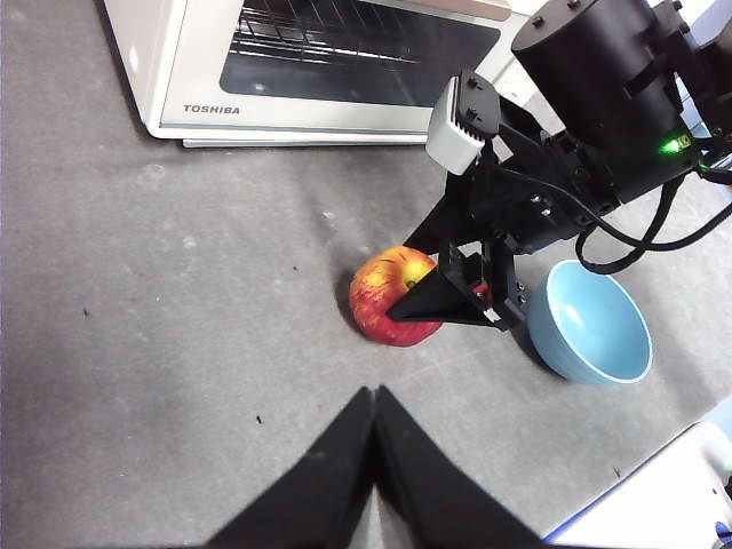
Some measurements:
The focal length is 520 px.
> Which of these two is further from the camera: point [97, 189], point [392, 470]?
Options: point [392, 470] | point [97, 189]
point [97, 189]
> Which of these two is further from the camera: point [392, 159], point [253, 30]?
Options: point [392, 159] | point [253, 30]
point [392, 159]
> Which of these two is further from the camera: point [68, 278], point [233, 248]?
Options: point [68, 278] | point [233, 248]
point [233, 248]
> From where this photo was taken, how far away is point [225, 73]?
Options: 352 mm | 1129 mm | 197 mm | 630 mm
352 mm
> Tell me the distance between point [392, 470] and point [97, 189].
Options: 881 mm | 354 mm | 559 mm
354 mm
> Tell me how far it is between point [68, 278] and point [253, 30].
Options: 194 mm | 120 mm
194 mm
